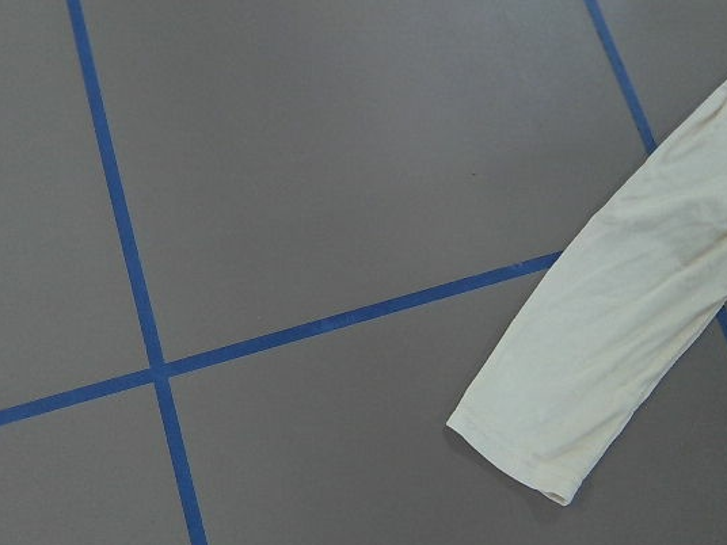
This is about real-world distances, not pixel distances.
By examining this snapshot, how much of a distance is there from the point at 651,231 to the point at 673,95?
0.396 ft

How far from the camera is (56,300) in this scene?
0.434 metres

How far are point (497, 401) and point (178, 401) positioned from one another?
0.220m

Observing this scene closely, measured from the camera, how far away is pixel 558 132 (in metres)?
0.498

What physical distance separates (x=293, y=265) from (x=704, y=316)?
303 millimetres

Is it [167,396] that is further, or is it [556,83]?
[556,83]

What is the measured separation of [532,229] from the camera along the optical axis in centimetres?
47.7

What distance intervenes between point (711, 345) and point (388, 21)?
34.8 centimetres

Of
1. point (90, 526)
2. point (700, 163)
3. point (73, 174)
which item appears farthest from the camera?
point (700, 163)

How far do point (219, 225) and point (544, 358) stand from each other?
25.3 centimetres

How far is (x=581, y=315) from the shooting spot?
0.462 meters

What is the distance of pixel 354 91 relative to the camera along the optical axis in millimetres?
492

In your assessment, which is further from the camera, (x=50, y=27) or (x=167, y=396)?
(x=50, y=27)

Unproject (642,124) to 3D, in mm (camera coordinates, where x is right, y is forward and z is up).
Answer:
(219, 506, 117)

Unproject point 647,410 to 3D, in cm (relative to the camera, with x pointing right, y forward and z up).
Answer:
(20.2, 45.3, -9.8)

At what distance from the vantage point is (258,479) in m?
0.418

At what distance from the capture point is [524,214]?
47.9cm

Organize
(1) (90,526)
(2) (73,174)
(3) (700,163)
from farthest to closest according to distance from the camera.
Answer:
(3) (700,163) → (2) (73,174) → (1) (90,526)

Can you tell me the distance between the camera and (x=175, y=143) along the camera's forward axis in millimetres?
469

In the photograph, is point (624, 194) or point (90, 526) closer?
point (90, 526)

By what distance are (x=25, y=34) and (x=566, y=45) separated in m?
0.425

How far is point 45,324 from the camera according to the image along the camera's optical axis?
1.409ft

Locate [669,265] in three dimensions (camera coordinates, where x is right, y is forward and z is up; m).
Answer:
(0.227, 0.475, 0.005)
